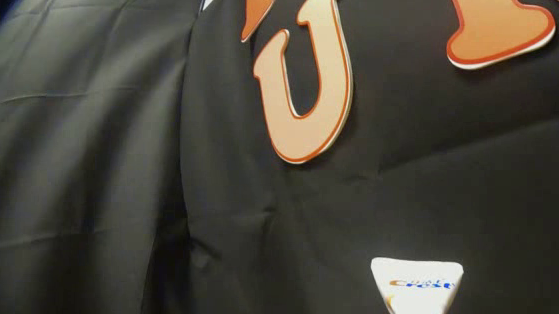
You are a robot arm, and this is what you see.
nearer the camera? the surface at (551, 122) or the surface at (241, 70) Answer: The surface at (551, 122) sits closer.
Need depth of the surface at (557, 32) from the camera. Answer: Close to 182 mm.
How far does the surface at (412, 191) lie from the point of view of this shot? Answer: Roughly 322 mm.
Of the surface at (342, 100) and the surface at (455, 99), which sits deeper in the scene? Answer: The surface at (342, 100).
From the viewpoint of this shot, is the surface at (470, 26) under 400 mm away? Answer: yes
What distance is there between the surface at (470, 26) and the surface at (551, 122)? Answer: My estimate is 140 mm.
